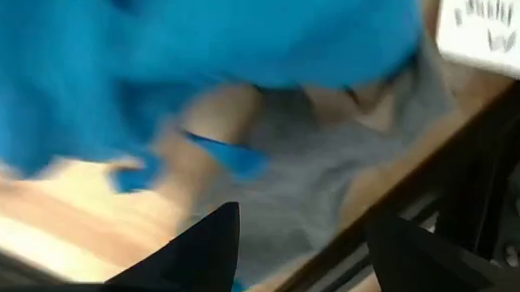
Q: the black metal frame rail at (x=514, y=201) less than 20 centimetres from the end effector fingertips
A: yes
